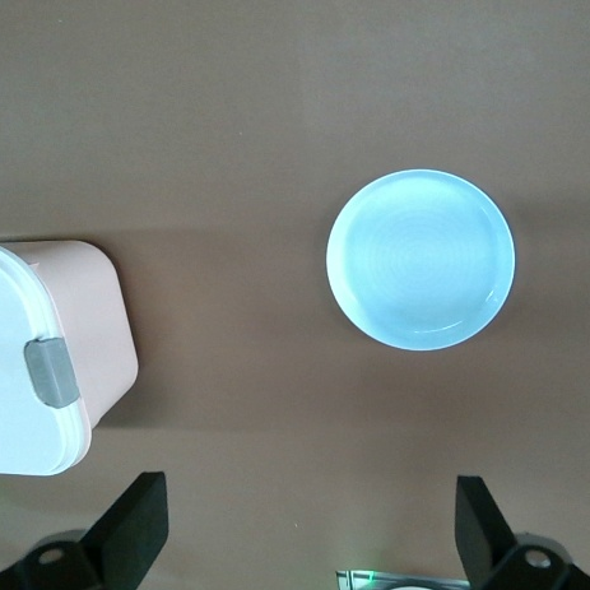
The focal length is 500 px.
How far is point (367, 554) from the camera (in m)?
0.648
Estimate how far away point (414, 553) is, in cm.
63.2
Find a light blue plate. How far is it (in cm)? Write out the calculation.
Position in the image: (419, 260)
Opposite edges: (326, 260), (515, 260)
Size in the image = 515 − 326 = 189 px
True size ≈ 18.4 cm
Depth = focal length × true size ÷ size in the image = 500 × 18.4 ÷ 189 = 48.7 cm
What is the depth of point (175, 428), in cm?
63.7
